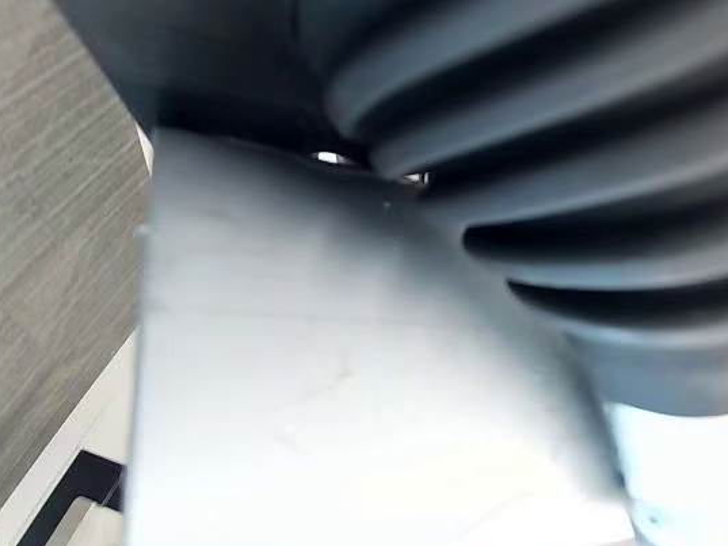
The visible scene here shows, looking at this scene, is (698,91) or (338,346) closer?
(698,91)

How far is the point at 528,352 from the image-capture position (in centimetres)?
8.1

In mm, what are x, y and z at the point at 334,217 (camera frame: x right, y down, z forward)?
(-6, -11, 78)

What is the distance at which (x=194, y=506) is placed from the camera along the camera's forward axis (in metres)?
0.06

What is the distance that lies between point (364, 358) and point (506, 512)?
3.6cm

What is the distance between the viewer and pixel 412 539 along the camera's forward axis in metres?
0.06

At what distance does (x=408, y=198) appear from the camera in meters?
0.08

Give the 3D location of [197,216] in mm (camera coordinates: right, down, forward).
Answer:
(-28, -10, 71)

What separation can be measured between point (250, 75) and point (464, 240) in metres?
0.04

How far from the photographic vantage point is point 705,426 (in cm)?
6.0

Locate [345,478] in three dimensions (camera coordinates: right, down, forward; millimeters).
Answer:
(-3, 32, 64)

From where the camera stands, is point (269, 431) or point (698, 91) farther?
point (269, 431)

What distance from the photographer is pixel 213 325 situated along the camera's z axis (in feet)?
0.22

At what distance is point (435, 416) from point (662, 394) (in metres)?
0.03

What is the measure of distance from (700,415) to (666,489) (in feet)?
0.06

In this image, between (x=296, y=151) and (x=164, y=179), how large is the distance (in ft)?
0.08

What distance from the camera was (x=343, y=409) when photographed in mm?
67

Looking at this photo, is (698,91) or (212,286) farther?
(212,286)

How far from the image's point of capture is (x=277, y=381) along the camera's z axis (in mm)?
66

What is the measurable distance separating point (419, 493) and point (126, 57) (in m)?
0.09

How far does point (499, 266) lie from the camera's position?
6.3 centimetres
